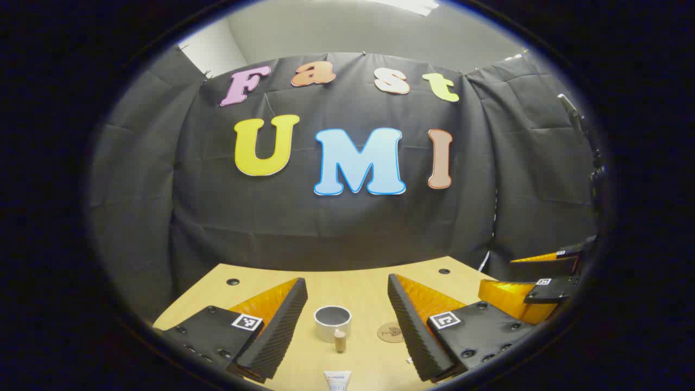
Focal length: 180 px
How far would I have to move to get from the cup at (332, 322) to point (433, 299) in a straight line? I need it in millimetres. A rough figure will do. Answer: Approx. 331 mm.
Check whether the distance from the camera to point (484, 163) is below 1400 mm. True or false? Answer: True.
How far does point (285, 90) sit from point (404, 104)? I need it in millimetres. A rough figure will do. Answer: Approx. 484 mm.
